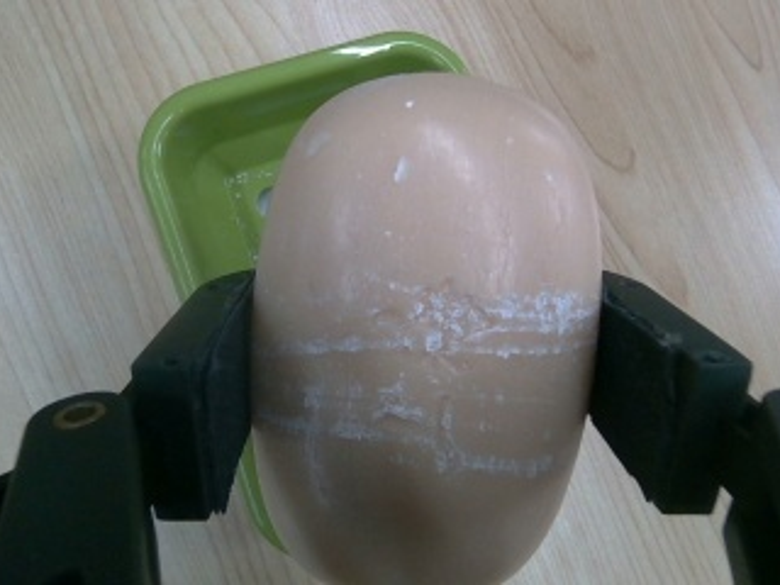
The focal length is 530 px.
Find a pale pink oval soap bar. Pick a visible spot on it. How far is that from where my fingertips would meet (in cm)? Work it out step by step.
Where the fingertips would meet: at (428, 322), depth ≈ 11.2 cm
Pale pink oval soap bar: at (427, 283), depth ≈ 7.7 cm
Ahead = object depth - fingertip depth = 7.7 - 11.2 = -3.5 cm
Right of the fingertips ≈ -0.3 cm
Down from the fingertips ≈ -0.8 cm
Straight-line distance = √(ahead² + right² + down²) = √((-3.5)² + (-0.3)² + (-0.8)²) = 3.6 cm
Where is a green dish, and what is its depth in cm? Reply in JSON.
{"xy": [220, 130], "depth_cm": 15.1}
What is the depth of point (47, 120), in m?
0.166
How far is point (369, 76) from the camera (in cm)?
15.3
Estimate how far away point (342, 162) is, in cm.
8.0
